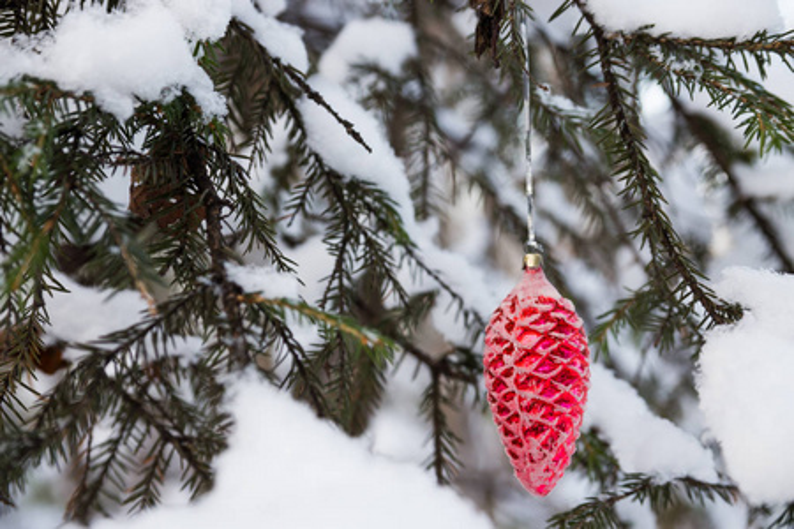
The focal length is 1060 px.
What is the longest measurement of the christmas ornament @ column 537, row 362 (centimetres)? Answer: 16.1cm.
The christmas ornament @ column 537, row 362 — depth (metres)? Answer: 0.362m.
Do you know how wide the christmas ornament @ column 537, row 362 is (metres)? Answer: 0.035m.
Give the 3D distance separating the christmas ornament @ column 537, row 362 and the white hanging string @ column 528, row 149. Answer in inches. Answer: 3.0in.
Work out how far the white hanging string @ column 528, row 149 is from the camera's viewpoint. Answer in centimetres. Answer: 37.8cm.
